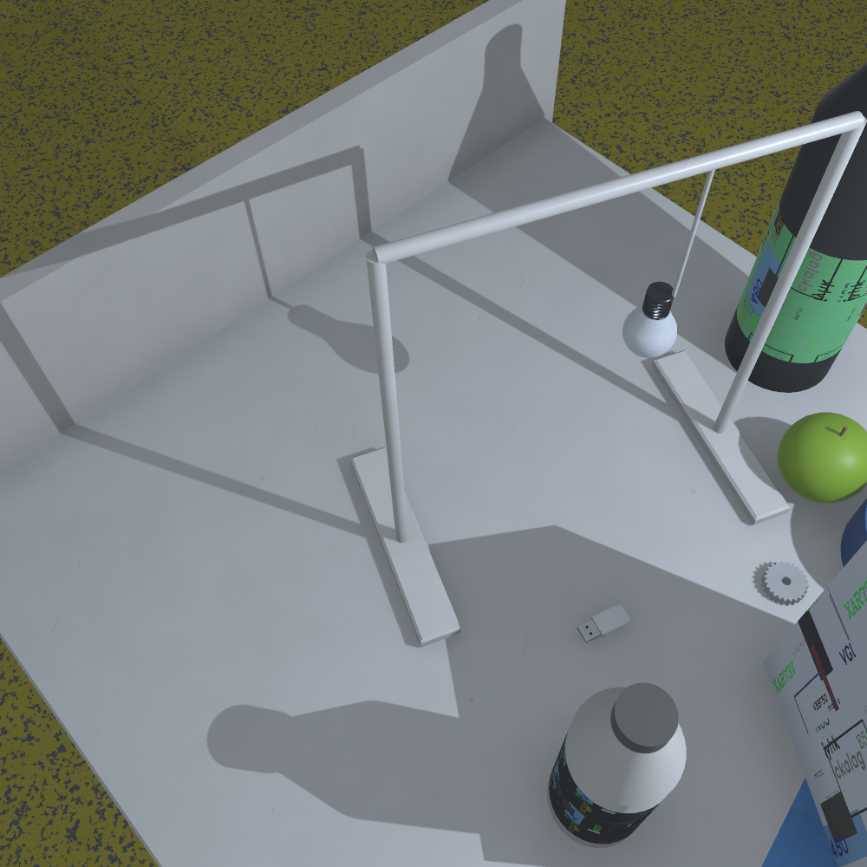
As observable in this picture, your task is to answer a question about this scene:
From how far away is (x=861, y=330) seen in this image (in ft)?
2.60

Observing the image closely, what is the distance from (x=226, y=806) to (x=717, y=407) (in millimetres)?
466

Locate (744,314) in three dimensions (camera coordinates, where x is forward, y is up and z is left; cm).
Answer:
(73.3, 9.5, -24.7)

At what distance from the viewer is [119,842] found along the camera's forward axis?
132.5cm

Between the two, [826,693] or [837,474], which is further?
[837,474]

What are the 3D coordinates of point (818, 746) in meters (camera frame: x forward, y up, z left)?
(0.567, -0.192, -0.237)

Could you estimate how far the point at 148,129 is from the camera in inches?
85.30

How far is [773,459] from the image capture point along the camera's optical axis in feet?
2.37

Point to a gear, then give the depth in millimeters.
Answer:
(781, 589), 655 millimeters

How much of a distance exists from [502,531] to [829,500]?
239 mm

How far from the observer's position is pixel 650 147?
6.917 feet

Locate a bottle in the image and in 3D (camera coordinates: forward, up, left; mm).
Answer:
[616, 764], at (454, -163, -90)

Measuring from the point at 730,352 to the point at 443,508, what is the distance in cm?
27.9

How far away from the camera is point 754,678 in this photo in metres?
0.63

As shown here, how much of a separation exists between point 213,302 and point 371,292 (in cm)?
36.3

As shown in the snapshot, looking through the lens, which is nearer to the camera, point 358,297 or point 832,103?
point 832,103

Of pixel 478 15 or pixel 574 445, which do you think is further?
pixel 478 15

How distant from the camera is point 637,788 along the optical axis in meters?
0.46

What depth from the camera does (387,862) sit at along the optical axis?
0.57 metres
